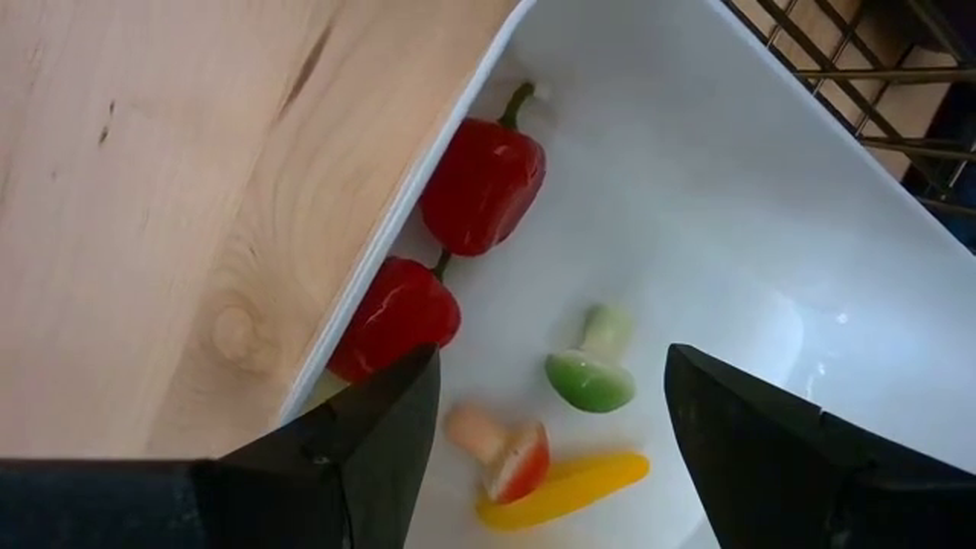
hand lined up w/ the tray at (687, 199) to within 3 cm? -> No.
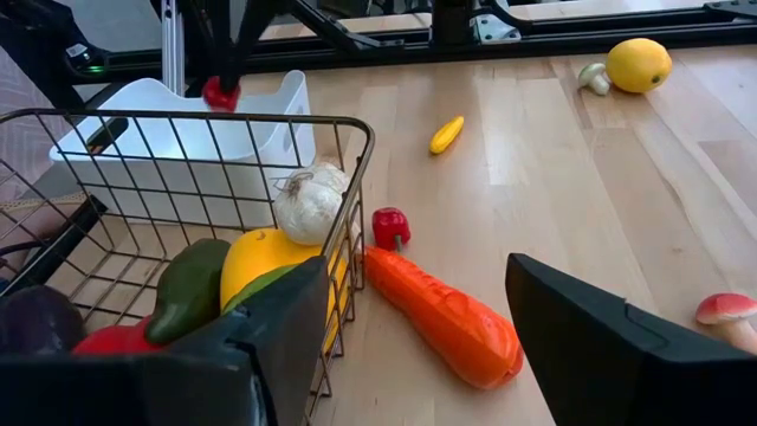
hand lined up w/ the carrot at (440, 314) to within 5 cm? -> No.
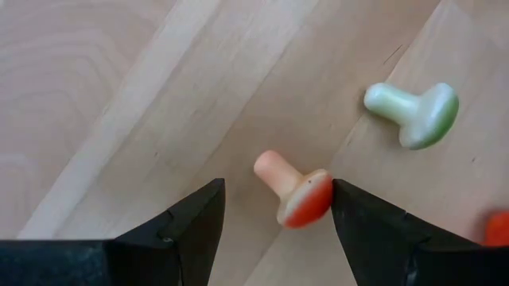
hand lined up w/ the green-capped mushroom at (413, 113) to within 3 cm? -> No.
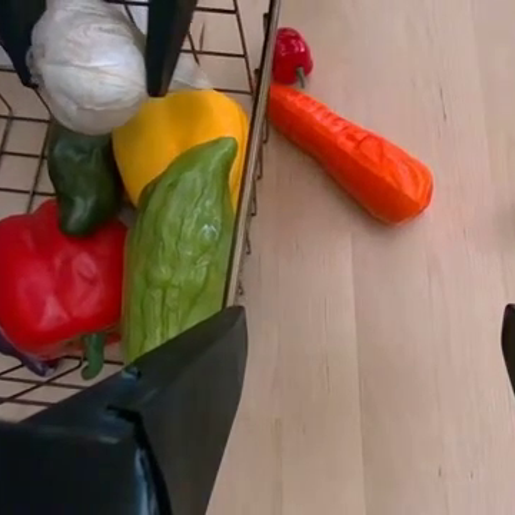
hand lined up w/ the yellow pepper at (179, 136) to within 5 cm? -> No.
